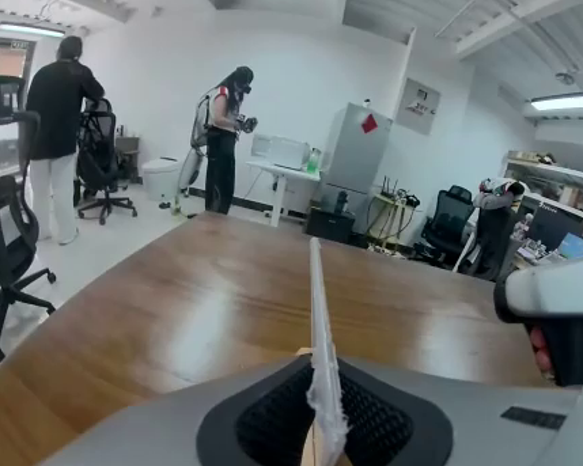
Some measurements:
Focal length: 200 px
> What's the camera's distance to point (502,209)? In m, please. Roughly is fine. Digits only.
1.1
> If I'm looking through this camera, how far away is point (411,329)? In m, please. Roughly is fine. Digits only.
0.3
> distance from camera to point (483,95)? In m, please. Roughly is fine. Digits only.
1.8
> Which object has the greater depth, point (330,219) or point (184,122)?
point (184,122)
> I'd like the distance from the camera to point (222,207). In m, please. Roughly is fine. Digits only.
2.0
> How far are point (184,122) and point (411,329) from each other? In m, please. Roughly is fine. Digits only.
3.4
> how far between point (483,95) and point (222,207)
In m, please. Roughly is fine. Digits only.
3.6
